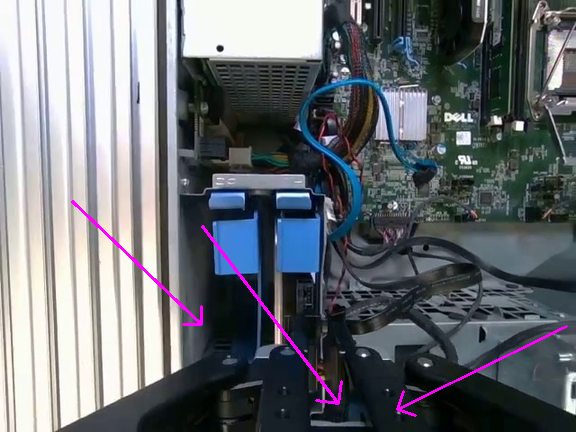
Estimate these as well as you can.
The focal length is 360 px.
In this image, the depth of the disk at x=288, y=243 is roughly 17.2 centimetres.
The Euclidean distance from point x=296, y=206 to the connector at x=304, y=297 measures 4.7 centimetres.
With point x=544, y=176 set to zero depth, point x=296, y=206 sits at -15.4 centimetres.
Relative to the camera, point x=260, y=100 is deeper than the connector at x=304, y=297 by 4.3 centimetres.
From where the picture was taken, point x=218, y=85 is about 19.2 centimetres away.
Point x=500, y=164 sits 31.6 centimetres from the camera.
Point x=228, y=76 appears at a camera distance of 17.7 centimetres.
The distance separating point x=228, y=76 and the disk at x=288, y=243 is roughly 8.8 centimetres.
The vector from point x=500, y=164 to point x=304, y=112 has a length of 21.2 centimetres.
